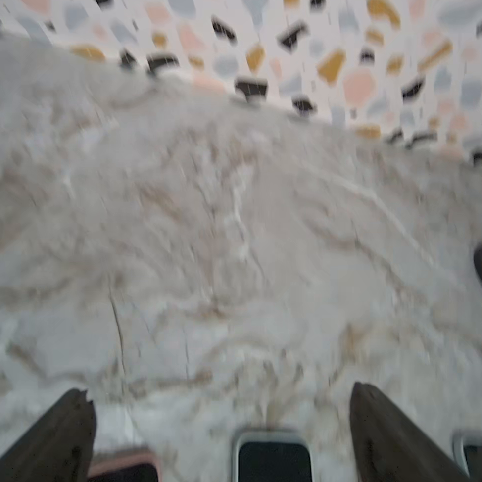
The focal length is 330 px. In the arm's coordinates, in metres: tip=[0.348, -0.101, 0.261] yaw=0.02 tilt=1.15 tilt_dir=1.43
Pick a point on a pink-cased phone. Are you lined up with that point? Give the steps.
Pink-cased phone: at (121, 477)
Spot straight below the gripper: (127, 457)
Offset right in the image ≈ -0.001 m
Offset up in the image ≈ -0.013 m
Image right, in the arm's axes = (cos(yaw), sin(yaw)) = (cos(0.02), sin(0.02)) = (1.000, 0.020)
Image up, in the arm's axes = (-sin(yaw), cos(yaw)) = (-0.020, 1.000)
Move = offset right × image right + offset up × image up = -0.001 × (1.000, 0.020) + (-0.013) × (-0.020, 1.000) = (-0.001, -0.013) m
New position = tip + move = (0.348, -0.101) + (-0.001, -0.013) = (0.347, -0.114) m
Length of the move = √((-0.001)² + (-0.013)²) = 0.013 m
Lined up (within 0.02 m)? 0.013 < 0.02, so yes
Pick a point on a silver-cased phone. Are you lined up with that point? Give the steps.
Silver-cased phone: at (273, 466)
Spot straight below the gripper: (127, 457)
Offset right in the image ≈ 0.127 m
Offset up in the image ≈ -0.006 m
Image right, in the arm's axes = (cos(yaw), sin(yaw)) = (cos(0.02), sin(0.02)) = (1.000, 0.020)
Image up, in the arm's axes = (-sin(yaw), cos(yaw)) = (-0.020, 1.000)
Move = offset right × image right + offset up × image up = 0.127 × (1.000, 0.020) + (-0.006) × (-0.020, 1.000) = (0.127, -0.003) m
New position = tip + move = (0.348, -0.101) + (0.127, -0.003) = (0.475, -0.104) m
Length of the move = √(0.127² + (-0.003)²) = 0.127 m
Lined up (within 0.02 m)? 0.127 ≥ 0.02, so no
